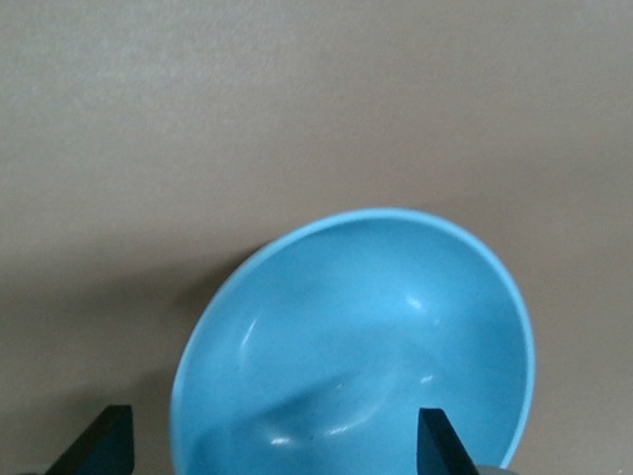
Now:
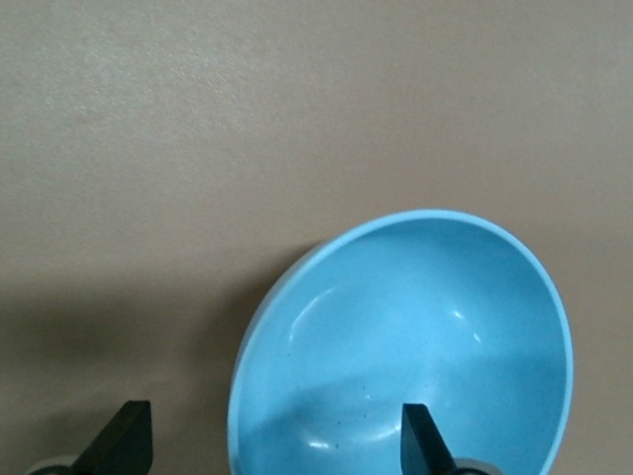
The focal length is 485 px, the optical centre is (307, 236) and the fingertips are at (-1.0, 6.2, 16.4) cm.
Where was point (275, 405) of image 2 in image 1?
[228, 408]
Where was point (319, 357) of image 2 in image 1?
[279, 352]
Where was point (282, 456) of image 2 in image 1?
[243, 457]
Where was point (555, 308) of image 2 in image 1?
[508, 292]
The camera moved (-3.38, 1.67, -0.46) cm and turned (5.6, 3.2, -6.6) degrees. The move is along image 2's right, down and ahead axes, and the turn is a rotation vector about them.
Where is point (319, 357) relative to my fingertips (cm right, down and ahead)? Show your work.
In image 1: (279, 352)
Lens distortion: small
Corrected for the turn = (279, 352) rotated by (-5.6, -3.2, 6.6) degrees = (234, 398)
Shift in x = 234 - 319 = -85 px
Pixels from centre = 234 - 307 = -73 px
Depth = (focal length × move right - pixels from centre × move ahead) / shift = (485 × (-3.38) - (-73) × (-0.46)) / (-85) = (-1639.3 - 33.58) / (-85) = -1672.88 / (-85) = 19.7 cm
Right of the camera = (x - centre x) × depth / focal length = (319 - 307) × 19.7 / 485 = 0.5 cm
Down from the camera = (y - centre y) × depth / focal length = (357 - 236) × 19.7 / 485 = 4.9 cm
Offset = (right, down, depth) - fingertips = (0.5, 4.9, 19.7) - (-1.0, 6.2, 16.4) = (1.5, -1.3, 3.3) cm
Between the fingers? no
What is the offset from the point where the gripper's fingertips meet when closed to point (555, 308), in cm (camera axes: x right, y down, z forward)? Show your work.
In image 1: (508, 292)
Lens distortion: small
Corrected for the turn = (508, 292) rotated by (-5.6, -3.2, 6.6) degrees = (470, 360)
Shift in x = 470 - 555 = -85 px
Pixels from centre = 470 - 307 = 163 px
Depth = (focal length × move right - pixels from centre × move ahead) / shift = (485 × (-3.38) - 163 × (-0.46)) / (-85) = (-1639.3 - (-74.98)) / (-85) = -1564.32 / (-85) = 18.4 cm
Right of the camera = (x - centre x) × depth / focal length = (555 - 307) × 18.4 / 485 = 9.4 cm
Down from the camera = (y - centre y) × depth / focal length = (308 - 236) × 18.4 / 485 = 2.7 cm
Offset = (right, down, depth) - fingertips = (9.4, 2.7, 18.4) - (-1.0, 6.2, 16.4) = (10.4, -3.5, 2.0) cm
Between the fingers? no
